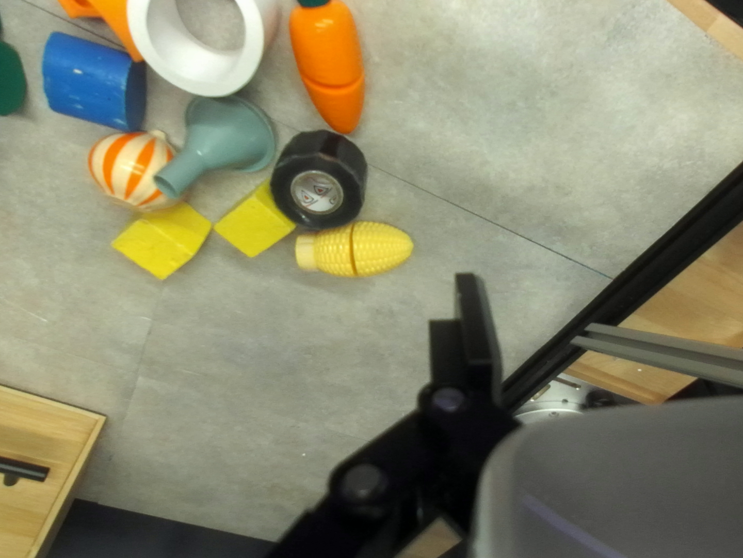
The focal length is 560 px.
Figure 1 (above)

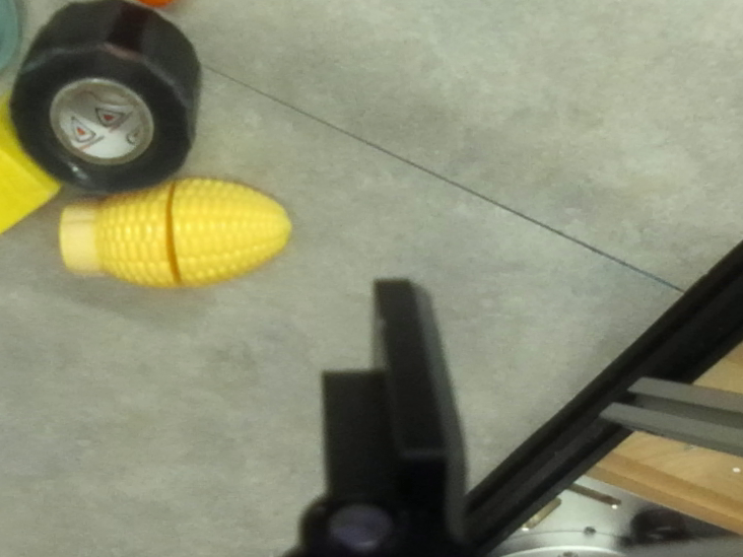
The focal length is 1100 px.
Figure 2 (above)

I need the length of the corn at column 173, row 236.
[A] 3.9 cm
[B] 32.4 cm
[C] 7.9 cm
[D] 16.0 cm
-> [C] 7.9 cm
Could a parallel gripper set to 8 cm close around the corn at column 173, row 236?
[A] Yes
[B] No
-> [A] Yes
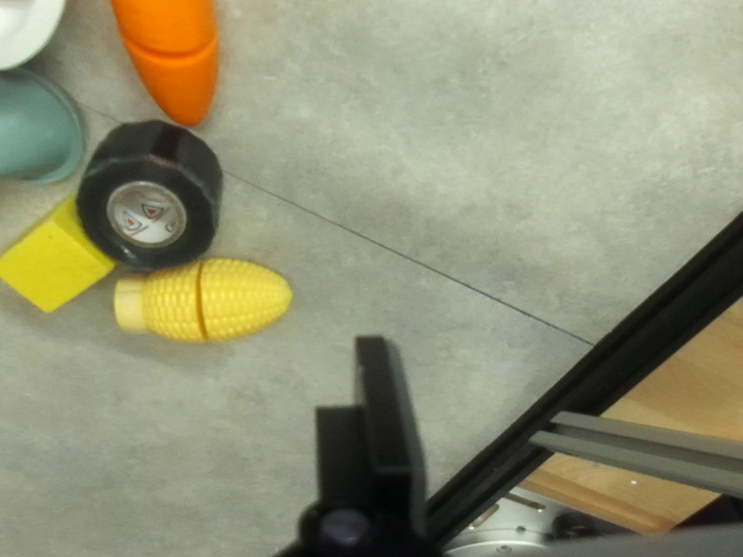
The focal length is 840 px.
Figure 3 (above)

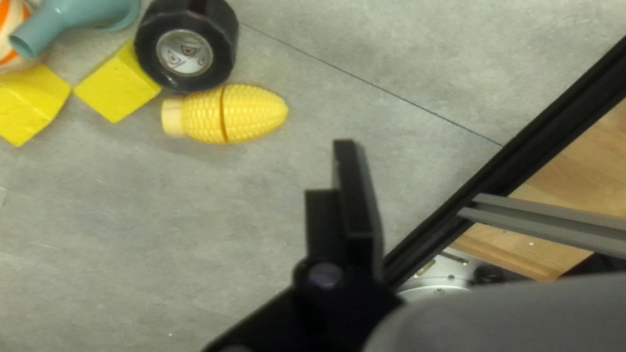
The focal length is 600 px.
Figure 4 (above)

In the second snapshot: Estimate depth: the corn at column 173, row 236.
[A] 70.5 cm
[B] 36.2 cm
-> [B] 36.2 cm
